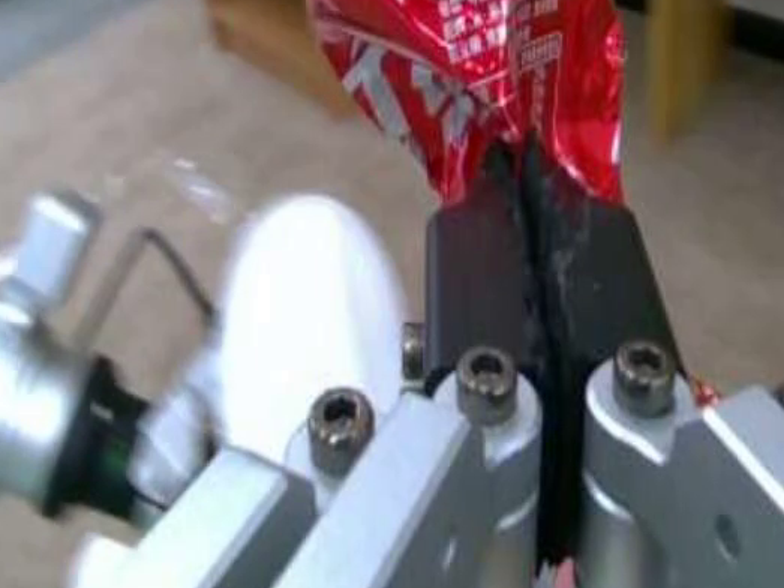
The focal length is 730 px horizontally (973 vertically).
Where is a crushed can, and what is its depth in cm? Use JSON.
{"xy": [466, 35], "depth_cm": 11.9}
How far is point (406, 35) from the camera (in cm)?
12.1
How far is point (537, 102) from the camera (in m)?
0.128
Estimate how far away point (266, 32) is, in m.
1.352
